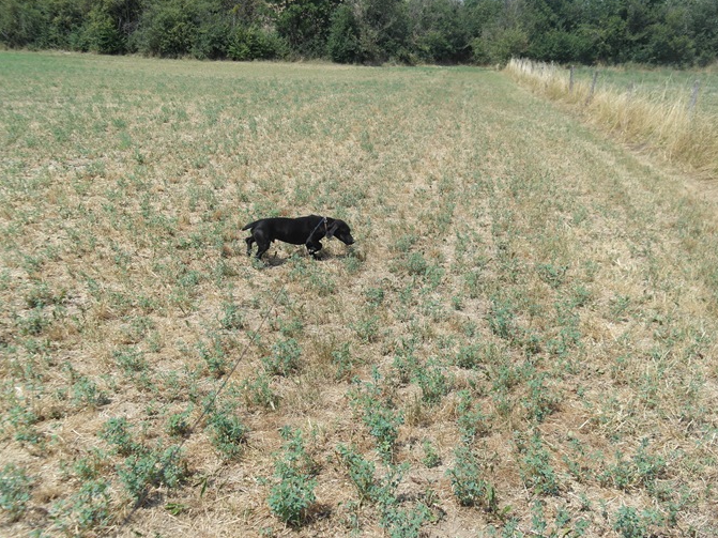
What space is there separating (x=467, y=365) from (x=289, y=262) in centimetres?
297

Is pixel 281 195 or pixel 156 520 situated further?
pixel 281 195

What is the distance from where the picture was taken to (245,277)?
232 inches

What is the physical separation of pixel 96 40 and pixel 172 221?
5472cm

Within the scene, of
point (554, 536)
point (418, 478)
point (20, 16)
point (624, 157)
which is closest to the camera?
point (554, 536)

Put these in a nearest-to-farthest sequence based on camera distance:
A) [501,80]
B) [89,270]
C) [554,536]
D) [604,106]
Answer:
[554,536] < [89,270] < [604,106] < [501,80]

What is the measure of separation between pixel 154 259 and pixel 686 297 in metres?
6.21

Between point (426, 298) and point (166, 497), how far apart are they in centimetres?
328

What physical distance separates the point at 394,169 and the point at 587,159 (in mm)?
4679

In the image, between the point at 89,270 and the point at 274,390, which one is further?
the point at 89,270

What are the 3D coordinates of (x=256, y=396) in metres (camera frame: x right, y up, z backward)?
(-0.79, -0.98, -3.74)

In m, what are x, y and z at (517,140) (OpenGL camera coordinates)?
(4.45, 3.60, -13.49)

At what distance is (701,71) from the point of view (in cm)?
5262

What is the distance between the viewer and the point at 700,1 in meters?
59.8

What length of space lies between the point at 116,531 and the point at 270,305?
278 centimetres

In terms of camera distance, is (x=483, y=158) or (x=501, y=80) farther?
(x=501, y=80)

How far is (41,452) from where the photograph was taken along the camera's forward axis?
3.23 metres

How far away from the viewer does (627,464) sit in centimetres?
314

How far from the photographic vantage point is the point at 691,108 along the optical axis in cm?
1164

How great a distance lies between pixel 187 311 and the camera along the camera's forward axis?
5094 millimetres

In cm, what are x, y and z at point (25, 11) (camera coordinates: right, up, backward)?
(-3538, 2735, -5229)

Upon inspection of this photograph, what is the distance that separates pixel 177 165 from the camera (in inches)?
402

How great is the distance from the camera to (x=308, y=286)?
562 centimetres
